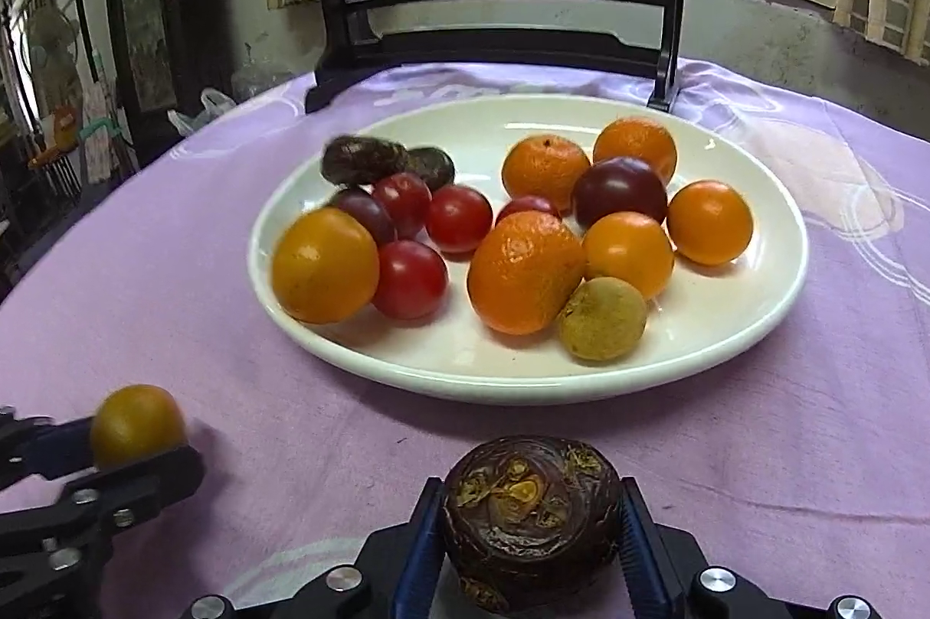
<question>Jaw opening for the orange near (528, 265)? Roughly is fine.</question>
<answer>roughly 3 centimeters</answer>
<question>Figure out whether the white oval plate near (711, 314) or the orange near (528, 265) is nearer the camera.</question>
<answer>the orange</answer>
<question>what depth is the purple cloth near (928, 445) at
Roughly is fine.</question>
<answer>roughly 14 centimeters</answer>
